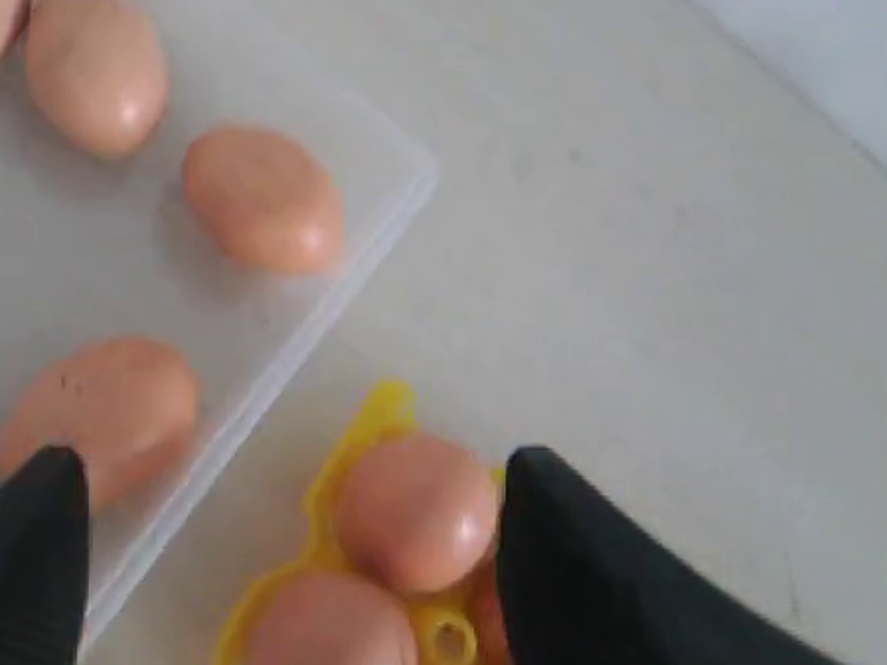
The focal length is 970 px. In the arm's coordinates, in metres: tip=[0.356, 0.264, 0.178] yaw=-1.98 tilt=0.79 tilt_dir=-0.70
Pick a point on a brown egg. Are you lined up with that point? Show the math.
Brown egg: pixel (328, 646)
Going straight down, the gripper lands at: (116, 592)
Offset right in the picture ≈ 0.044 m
Offset up in the picture ≈ -0.014 m
Picture right, in the arm's axes = (cos(yaw), sin(yaw)) = (cos(-1.98), sin(-1.98)) = (-0.398, -0.917)
Picture up, in the arm's axes = (-sin(yaw), cos(yaw)) = (0.917, -0.398)
Move = offset right × picture right + offset up × picture up = 0.044 × (-0.398, -0.917) + (-0.014) × (0.917, -0.398) = (-0.030, -0.035) m
Goal = tip + move = (0.356, 0.264) + (-0.030, -0.035) = (0.326, 0.229) m
Length of the move = √((-0.030)² + (-0.035)²) = 0.046 m
Lined up (within 0.02 m)? 0.046 ≥ 0.02, so no
